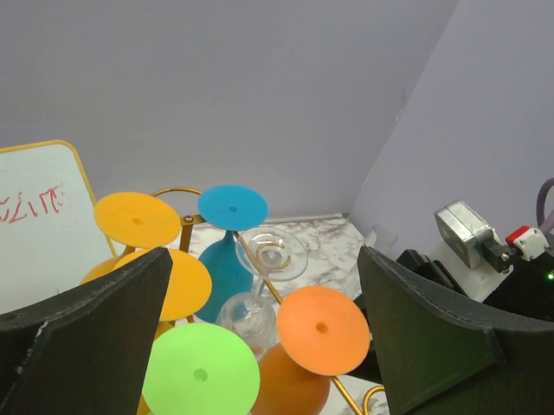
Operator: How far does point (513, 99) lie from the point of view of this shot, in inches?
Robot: Roughly 27.1 inches.
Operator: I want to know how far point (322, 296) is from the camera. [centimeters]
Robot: Somewhere near 28.7 centimeters.
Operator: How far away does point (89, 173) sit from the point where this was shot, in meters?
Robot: I'd say 0.645 meters.
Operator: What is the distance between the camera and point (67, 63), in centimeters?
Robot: 51.6 centimeters or so.
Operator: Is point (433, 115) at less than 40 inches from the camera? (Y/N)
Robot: Y.
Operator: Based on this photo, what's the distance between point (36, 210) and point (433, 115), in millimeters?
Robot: Somewhere around 858 millimeters.
